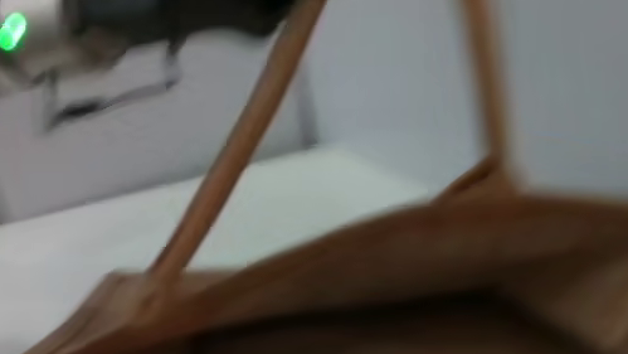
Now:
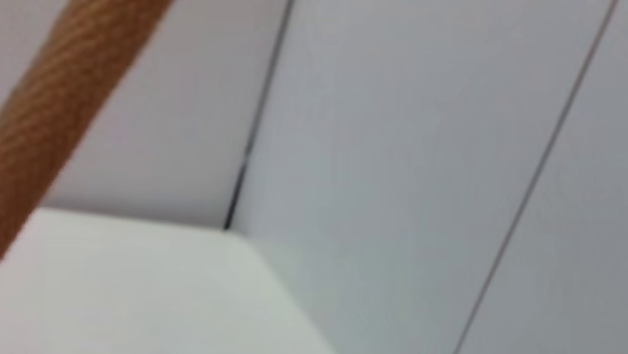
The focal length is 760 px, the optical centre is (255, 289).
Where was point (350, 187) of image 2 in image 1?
[388, 70]
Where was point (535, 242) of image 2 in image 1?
[529, 35]
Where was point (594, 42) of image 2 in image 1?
out of view
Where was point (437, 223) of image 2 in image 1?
[459, 61]
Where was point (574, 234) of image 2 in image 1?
[552, 14]
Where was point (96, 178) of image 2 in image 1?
[194, 155]
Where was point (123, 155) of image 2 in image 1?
[207, 129]
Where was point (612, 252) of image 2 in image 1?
[580, 12]
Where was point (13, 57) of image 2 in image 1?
[102, 86]
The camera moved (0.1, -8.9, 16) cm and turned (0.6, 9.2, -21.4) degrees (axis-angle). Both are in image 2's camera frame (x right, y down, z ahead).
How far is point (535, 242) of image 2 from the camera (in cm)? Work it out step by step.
Match in image 1: (529, 35)
Lens distortion: small
With the camera's turn undone = (529, 35) rotated by (-0.6, -9.2, 21.4) degrees = (467, 146)
Shift in y = 146 - 242 = -96 px
Pixels from centre = 146 - 289 = -143 px
Depth = (focal length * move down - pixels from centre * move ahead) / shift = (760 * (-8.9) - (-143) * 16) / (-96) = (-6764 - (-2288)) / (-96) = -4476 / (-96) = 46.6 cm
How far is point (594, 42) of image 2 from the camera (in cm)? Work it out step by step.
Match in image 1: out of view, so can't triangulate
Depth: about 43.7 cm
